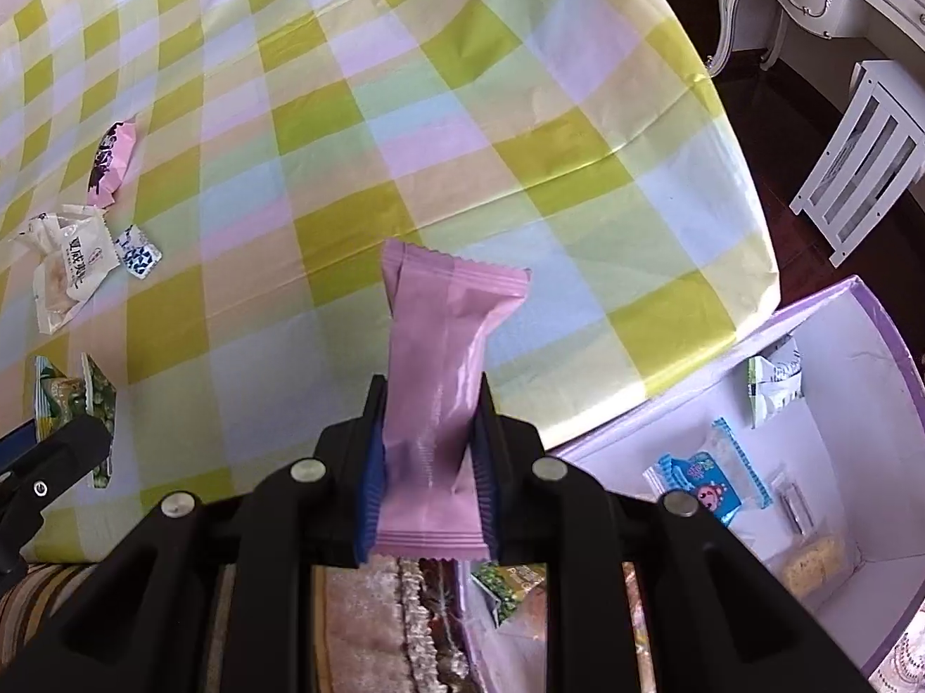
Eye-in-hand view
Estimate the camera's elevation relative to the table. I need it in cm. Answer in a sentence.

The camera is at 16 cm.

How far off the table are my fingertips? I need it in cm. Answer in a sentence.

The tips are 3 cm up.

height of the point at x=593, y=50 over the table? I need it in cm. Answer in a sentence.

It's 4 cm up.

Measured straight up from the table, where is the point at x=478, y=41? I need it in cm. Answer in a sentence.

It's 2 cm up.

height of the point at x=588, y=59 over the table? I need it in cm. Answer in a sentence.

Its height is 3 cm.

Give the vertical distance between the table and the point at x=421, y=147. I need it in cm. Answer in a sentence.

Its height is 0 cm.

